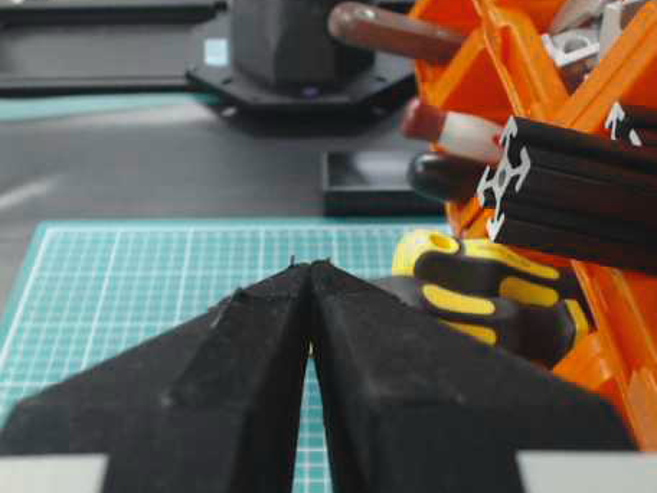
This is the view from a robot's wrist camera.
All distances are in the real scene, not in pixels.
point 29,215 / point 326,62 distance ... 24.9 cm
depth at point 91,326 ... 54.7 cm
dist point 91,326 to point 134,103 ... 26.8 cm
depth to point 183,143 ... 71.0 cm
